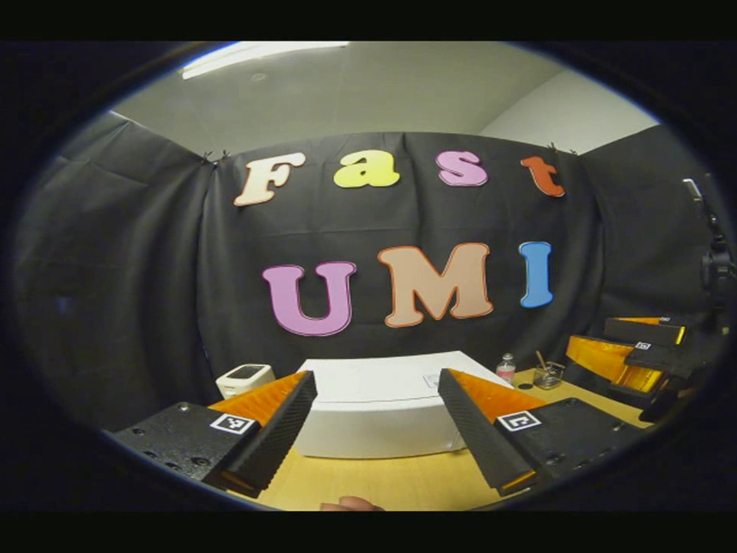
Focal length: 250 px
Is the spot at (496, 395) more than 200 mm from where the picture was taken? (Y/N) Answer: N
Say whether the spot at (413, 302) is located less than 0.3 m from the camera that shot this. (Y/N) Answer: N
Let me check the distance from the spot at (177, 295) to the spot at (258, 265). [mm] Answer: I'd say 330 mm.
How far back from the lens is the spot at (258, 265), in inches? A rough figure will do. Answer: It's 25 in away.
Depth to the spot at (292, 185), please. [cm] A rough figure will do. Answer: Maybe 65 cm.
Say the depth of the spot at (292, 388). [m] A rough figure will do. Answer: Roughly 0.10 m.
